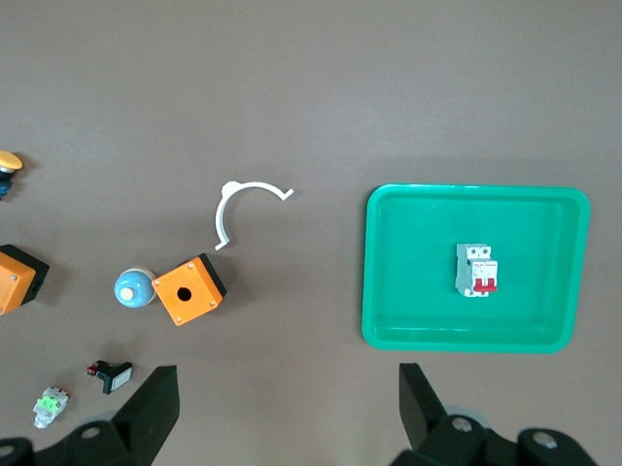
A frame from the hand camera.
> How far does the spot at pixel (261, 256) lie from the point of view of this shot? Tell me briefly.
It's about 0.604 m away.
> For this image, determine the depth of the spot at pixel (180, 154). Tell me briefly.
I'd estimate 0.578 m.
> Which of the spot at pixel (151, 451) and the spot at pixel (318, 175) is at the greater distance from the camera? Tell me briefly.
The spot at pixel (318, 175), it's more distant.
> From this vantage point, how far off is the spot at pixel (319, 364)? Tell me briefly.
About 0.635 m.
